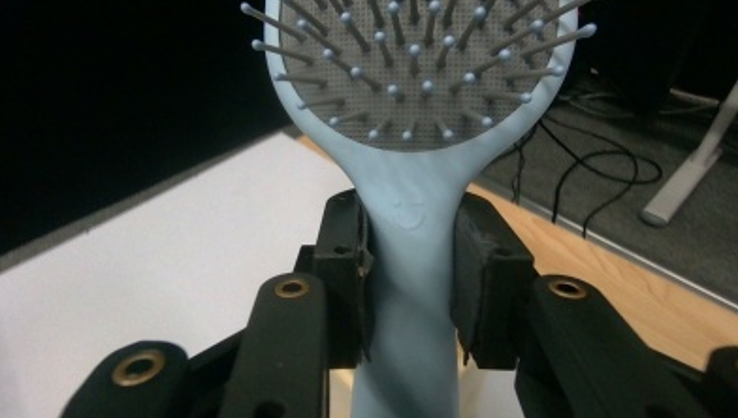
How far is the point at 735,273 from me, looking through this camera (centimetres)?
111.4
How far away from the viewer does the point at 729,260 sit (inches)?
45.2
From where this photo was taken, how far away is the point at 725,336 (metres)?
0.322
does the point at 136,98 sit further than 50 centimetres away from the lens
Yes
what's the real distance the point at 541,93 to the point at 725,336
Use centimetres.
36.5
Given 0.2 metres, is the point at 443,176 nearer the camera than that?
Yes
